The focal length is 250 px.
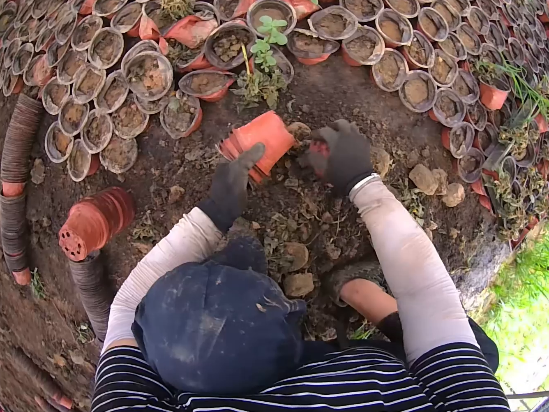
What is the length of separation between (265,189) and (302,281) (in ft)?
0.757

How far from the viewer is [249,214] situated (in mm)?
531

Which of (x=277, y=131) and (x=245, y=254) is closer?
(x=245, y=254)

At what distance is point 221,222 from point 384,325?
0.422 meters

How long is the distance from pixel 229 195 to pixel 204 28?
34.5 cm

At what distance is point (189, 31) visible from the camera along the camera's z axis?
1.234 ft

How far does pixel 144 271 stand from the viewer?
0.305m

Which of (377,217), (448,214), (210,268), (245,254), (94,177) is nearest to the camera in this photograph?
(210,268)

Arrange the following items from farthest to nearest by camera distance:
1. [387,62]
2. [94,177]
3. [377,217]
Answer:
[94,177]
[387,62]
[377,217]

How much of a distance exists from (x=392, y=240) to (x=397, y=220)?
0.031 m

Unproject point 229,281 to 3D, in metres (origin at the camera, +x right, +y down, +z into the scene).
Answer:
(-0.039, 0.063, 0.205)

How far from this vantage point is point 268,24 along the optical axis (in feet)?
1.059

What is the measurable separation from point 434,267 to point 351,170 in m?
0.196

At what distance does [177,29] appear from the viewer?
37.1cm

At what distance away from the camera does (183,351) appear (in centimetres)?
15.3

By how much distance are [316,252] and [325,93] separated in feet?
1.187

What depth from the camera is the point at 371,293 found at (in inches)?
20.28

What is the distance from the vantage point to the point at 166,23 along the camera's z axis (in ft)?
1.359

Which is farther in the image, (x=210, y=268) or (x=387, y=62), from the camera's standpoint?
(x=387, y=62)

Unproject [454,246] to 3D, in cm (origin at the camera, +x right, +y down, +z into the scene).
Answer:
(50.3, 12.1, 57.8)

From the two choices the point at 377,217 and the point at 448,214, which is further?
the point at 448,214

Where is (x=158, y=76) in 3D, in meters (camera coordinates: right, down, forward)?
(-0.236, -0.247, 0.412)

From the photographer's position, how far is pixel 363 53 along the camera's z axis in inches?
18.15
